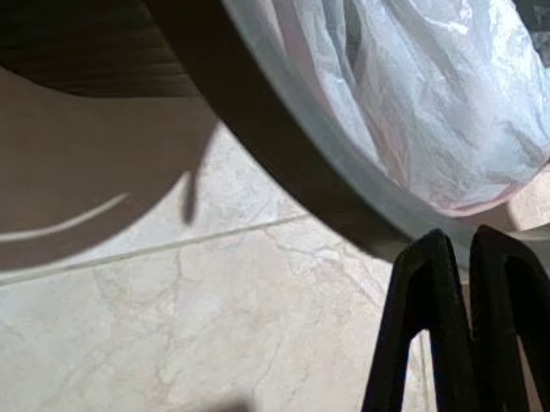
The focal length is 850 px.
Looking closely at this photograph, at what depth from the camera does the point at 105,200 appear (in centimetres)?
46.9

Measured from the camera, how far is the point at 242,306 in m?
0.52

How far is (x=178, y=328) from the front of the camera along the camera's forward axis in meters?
0.49

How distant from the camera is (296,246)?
1.792 ft

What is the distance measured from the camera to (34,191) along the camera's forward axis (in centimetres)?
44.6

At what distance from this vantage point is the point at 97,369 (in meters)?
0.47

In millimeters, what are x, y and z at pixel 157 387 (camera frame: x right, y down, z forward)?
(-66, 104, 487)

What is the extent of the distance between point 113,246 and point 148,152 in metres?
0.06

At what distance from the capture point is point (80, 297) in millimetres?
461

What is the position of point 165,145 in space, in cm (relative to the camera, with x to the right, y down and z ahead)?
(-6.0, -3.2, 49.0)

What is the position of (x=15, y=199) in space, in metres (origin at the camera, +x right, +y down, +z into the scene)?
(-0.127, -0.002, 0.441)

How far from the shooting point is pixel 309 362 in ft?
1.81

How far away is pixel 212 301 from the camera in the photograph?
50.8cm
